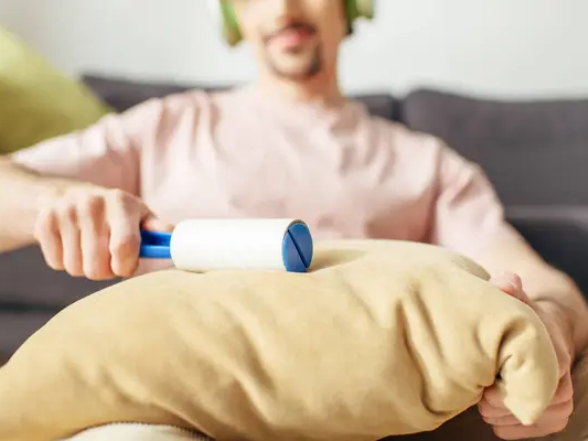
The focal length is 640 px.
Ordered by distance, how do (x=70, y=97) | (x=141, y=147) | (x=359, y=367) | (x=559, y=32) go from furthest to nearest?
1. (x=559, y=32)
2. (x=70, y=97)
3. (x=141, y=147)
4. (x=359, y=367)

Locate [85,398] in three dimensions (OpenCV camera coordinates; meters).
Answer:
(-0.13, 0.11, 0.40)

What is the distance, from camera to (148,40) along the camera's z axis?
1.84 metres

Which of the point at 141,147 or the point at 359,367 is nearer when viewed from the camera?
the point at 359,367

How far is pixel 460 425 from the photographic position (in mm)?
558

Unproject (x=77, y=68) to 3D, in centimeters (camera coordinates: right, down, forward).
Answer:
(-62, -44, 186)

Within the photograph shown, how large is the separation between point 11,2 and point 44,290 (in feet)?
3.76

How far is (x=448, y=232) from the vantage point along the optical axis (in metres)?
0.90

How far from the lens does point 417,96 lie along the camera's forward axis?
1551mm

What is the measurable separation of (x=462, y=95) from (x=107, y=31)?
39.9 inches

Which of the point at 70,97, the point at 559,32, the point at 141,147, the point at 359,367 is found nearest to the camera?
the point at 359,367

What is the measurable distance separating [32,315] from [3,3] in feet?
3.79

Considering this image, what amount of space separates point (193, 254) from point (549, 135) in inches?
47.1

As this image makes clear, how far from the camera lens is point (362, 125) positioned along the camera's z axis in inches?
39.5

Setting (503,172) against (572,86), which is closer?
(503,172)

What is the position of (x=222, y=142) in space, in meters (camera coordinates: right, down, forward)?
(-0.10, -0.11, 0.90)

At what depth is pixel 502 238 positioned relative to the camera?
0.85 metres

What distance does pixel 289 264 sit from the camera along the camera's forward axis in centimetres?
46

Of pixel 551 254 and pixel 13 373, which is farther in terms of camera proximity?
pixel 551 254

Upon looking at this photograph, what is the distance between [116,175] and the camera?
0.85 metres

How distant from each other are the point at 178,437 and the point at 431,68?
1.58m

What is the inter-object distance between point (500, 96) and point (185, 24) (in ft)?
2.96

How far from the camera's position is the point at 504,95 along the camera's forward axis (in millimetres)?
1783
